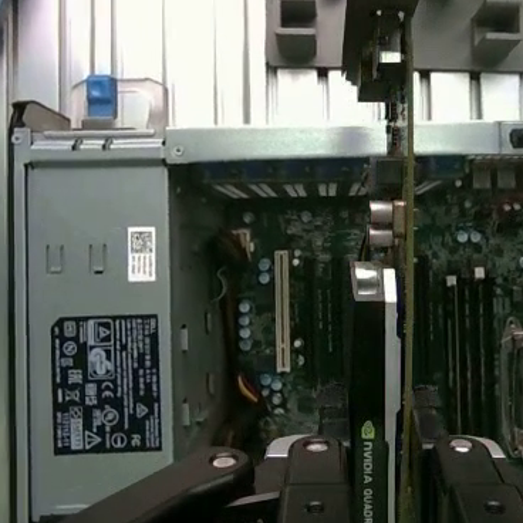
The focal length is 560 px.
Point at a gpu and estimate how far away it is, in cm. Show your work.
Pixel: (378, 348)
Edges: (348, 407), (398, 407)
Size in the image = 398 - 348 = 50 px
Actual size ≈ 1.2 cm
Depth = focal length * actual size / size in the image = 560 * 1.2 / 50 = 13.4 cm
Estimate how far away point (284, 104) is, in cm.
43.6
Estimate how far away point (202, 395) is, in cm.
33.2
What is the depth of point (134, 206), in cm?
26.4
